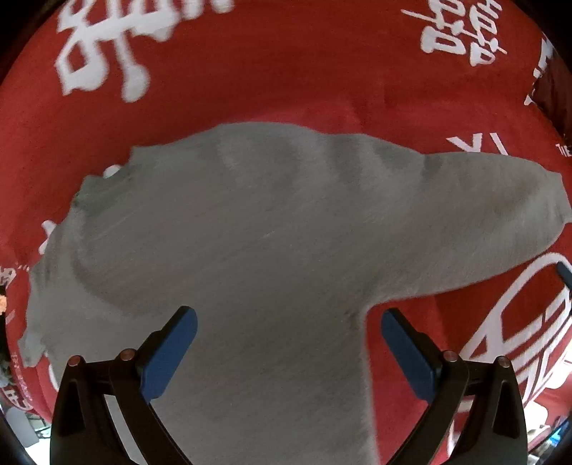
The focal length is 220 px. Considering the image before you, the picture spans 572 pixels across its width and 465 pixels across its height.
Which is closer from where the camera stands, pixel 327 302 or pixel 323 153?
pixel 327 302

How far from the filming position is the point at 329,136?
18.4 centimetres

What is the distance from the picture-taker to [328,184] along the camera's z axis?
0.164 meters

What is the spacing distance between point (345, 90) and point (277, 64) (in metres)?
0.080

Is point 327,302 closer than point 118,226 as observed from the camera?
Yes

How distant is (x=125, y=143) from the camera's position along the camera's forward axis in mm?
171

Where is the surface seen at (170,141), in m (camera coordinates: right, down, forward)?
(-0.124, -0.110, 0.193)

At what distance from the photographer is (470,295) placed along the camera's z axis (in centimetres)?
14.4

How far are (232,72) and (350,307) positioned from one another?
0.211 meters

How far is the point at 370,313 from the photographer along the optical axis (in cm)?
14.0

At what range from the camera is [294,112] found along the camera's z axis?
194mm

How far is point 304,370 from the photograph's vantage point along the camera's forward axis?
0.414ft

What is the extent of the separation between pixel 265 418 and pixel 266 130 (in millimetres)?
232

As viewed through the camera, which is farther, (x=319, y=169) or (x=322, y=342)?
(x=319, y=169)

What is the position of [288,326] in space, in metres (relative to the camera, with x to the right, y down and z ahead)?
(0.001, 0.053, 0.136)

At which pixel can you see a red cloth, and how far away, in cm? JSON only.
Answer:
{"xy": [286, 82], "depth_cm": 17.0}

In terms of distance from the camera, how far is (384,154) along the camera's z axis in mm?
173

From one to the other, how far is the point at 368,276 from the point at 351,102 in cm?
18.1
